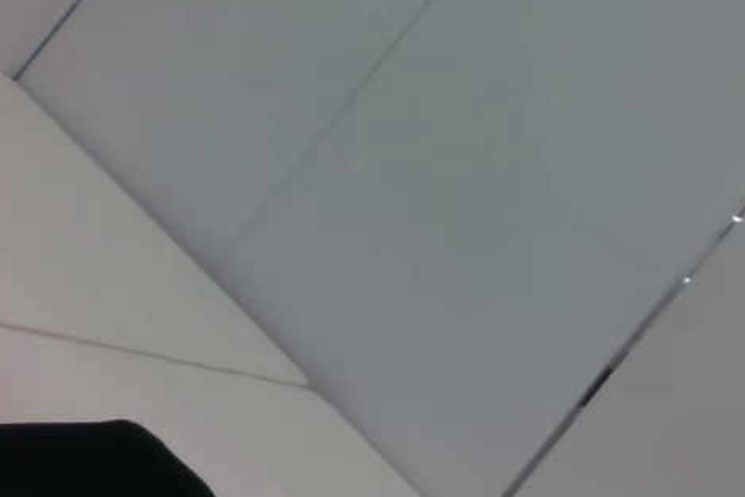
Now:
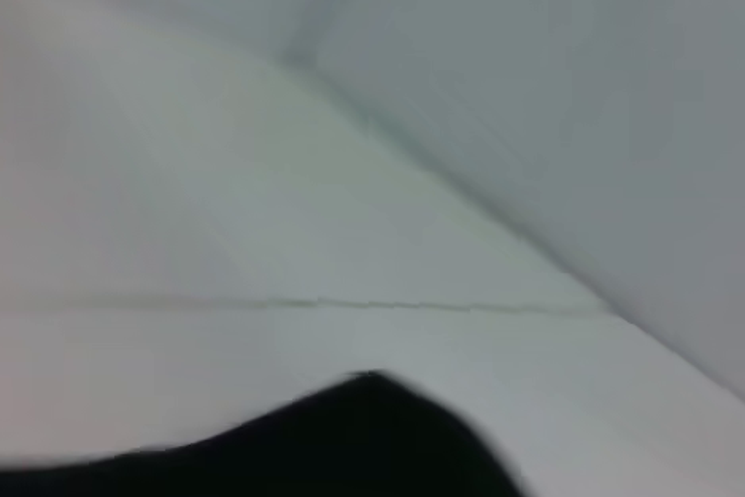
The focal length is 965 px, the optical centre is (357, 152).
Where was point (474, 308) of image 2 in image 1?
[158, 357]
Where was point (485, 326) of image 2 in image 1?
[165, 376]
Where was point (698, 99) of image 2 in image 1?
[422, 184]
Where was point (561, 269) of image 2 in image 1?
[265, 335]
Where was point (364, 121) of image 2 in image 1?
[89, 154]
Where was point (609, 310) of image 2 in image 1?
[304, 383]
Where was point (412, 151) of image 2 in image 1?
[134, 193]
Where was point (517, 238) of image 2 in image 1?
[226, 299]
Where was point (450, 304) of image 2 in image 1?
[132, 347]
